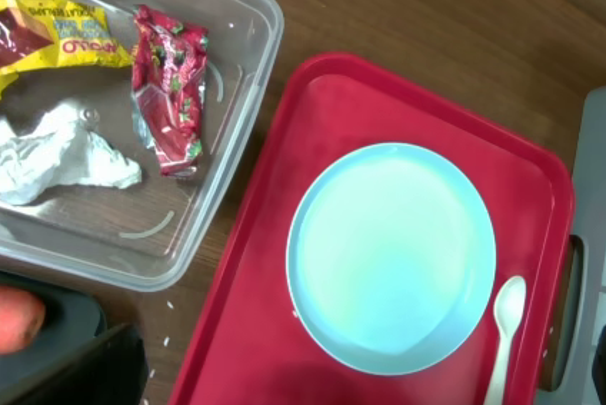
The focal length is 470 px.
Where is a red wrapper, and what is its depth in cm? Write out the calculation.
Location: (170, 56)
Edge pixels: (165, 174), (171, 18)
Apparent span = sqrt((171 - 165)^2 + (174 - 18)^2) = 156 px
Physical span: about 10.9 cm
Depth = focal length * physical span / apparent span = 470 * 10.9 / 156 = 32.8 cm
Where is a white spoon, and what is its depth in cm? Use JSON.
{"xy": [510, 296], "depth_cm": 42.2}
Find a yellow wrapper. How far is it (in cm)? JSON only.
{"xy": [12, 30], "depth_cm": 26.9}
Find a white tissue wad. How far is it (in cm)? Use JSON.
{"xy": [63, 155], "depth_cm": 29.3}
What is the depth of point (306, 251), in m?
0.364
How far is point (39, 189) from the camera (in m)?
0.292
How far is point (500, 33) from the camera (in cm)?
46.6
